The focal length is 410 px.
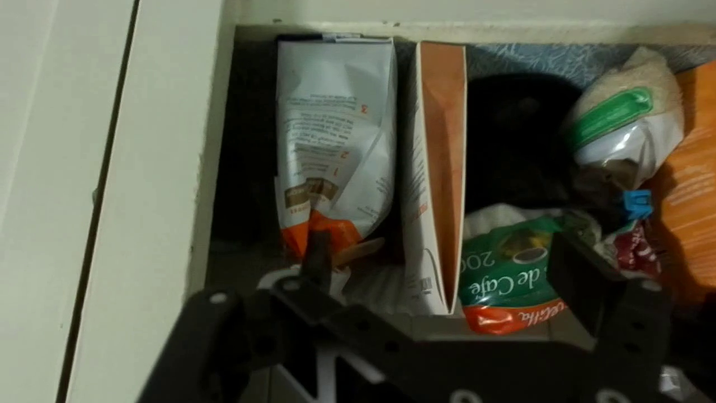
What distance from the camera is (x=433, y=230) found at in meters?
0.216

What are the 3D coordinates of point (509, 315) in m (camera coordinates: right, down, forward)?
(0.088, 0.066, 0.242)

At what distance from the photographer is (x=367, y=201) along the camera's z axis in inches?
9.45

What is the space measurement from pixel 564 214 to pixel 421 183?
9.7 cm

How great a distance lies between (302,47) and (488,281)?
0.584 feet

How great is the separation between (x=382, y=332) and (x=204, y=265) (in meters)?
0.133

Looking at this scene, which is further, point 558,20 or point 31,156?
point 558,20

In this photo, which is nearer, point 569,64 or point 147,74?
point 147,74

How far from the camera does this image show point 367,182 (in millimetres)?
237

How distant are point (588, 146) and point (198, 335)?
0.275 m

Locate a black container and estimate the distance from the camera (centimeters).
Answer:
[512, 134], 30.3 centimeters

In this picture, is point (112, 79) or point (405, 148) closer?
point (112, 79)

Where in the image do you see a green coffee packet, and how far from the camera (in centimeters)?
(506, 265), 24.4 centimeters

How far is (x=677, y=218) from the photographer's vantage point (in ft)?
0.849

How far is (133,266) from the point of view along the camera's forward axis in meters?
0.182

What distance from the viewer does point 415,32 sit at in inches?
9.86

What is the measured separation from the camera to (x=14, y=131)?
0.205m

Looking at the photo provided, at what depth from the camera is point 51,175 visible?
7.73 inches

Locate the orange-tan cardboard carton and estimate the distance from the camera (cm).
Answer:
(443, 140), 23.2 cm

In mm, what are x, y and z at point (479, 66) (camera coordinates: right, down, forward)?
(81, -92, 277)
